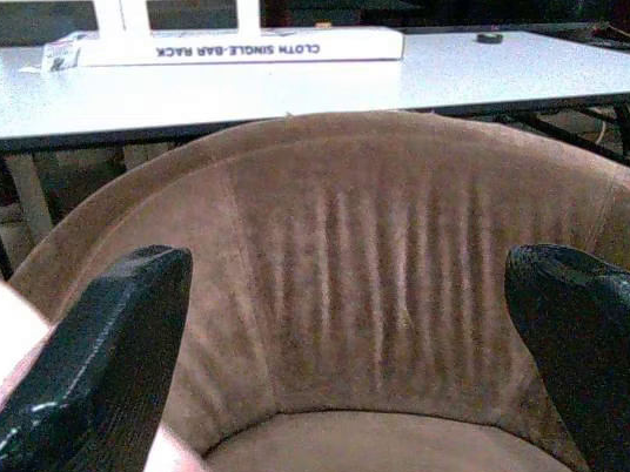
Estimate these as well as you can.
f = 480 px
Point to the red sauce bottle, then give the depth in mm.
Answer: Not in frame.
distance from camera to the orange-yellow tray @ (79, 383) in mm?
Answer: Not in this picture.
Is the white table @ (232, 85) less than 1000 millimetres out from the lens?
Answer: Yep.
